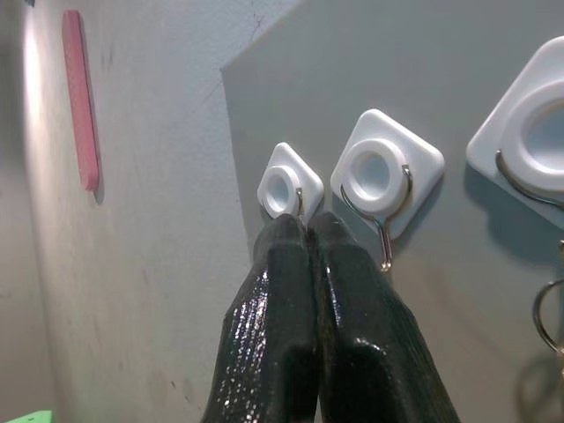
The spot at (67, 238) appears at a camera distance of 84.2 centimeters.
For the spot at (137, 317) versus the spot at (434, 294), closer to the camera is the spot at (434, 294).
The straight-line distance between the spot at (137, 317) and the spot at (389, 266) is 45.1 centimeters.
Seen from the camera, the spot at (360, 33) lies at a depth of 14.5 centimeters.
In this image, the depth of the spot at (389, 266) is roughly 14.6 centimeters.
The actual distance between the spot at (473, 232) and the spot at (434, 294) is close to 2.8 centimeters.
